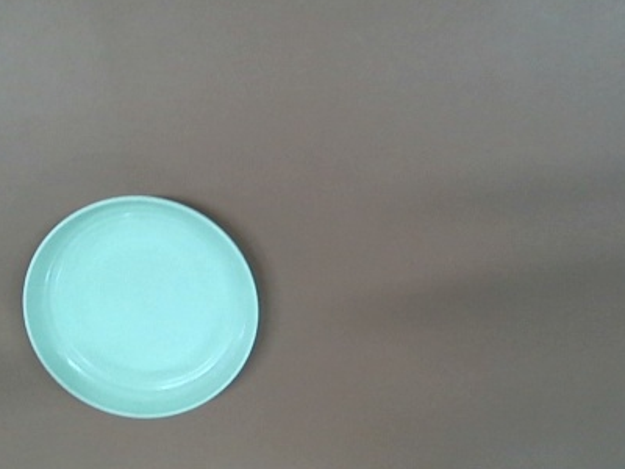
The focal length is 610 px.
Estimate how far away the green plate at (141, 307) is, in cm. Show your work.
Physical size: about 20.0 cm
Edges: (24, 292), (258, 322)
Size in the image = sqrt((258 - 24)^2 + (322 - 292)^2) = 236 px
Distance = focal length * physical size / size in the image = 610 * 20.0 / 236 = 51.7 cm
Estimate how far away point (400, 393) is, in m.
0.562
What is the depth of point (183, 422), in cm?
57.1
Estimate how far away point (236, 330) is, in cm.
53.2
